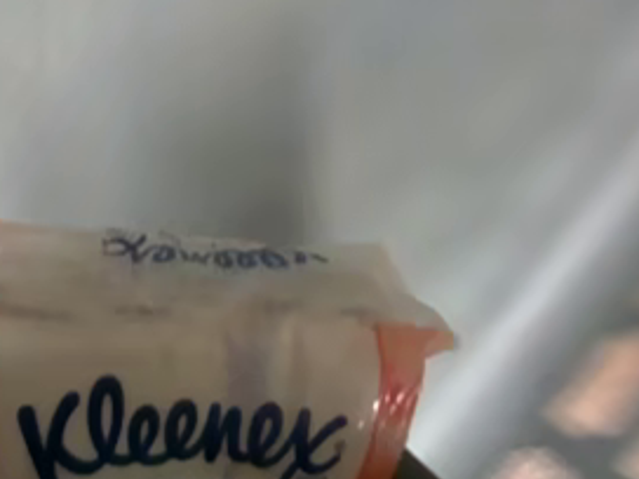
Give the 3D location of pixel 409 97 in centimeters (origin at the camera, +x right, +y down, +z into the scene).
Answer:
(2.0, -3.3, 18.3)

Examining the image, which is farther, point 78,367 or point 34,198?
point 34,198

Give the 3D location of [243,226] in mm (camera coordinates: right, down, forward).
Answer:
(-18, -3, 177)

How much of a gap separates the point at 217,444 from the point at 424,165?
0.423ft

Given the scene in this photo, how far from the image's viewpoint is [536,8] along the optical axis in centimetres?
18.7

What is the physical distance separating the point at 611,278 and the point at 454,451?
0.186 ft

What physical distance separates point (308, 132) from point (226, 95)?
0.84 inches

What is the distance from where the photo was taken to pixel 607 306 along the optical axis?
201 mm

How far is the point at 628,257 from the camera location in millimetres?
202

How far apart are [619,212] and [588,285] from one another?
0.02 metres

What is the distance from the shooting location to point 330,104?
17.8cm

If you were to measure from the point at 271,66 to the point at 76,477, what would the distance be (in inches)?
4.78

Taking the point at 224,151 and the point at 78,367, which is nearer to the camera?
the point at 78,367

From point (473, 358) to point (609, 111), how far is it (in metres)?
0.07

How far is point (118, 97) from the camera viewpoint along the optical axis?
16.1cm

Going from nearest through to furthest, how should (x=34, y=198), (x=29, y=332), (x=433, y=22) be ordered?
(x=29, y=332) < (x=34, y=198) < (x=433, y=22)

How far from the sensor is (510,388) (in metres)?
0.20

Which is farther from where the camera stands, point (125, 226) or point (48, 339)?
point (125, 226)

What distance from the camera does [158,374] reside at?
0.215 ft

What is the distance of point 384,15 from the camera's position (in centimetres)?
17.7

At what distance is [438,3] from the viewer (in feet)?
0.59

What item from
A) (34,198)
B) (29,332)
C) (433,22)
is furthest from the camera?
(433,22)

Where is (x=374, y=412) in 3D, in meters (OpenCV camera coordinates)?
(0.005, 0.016, 0.075)
